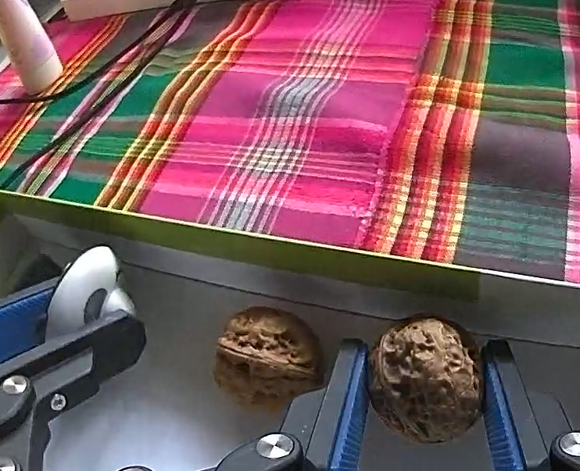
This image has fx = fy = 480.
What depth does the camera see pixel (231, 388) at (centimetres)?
12.3cm
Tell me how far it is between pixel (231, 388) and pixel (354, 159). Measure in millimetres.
98mm
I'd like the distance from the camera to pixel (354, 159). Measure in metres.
0.180m
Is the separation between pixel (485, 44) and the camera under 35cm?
Yes
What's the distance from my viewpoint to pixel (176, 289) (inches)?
6.5in
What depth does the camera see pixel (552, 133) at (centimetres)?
16.2cm
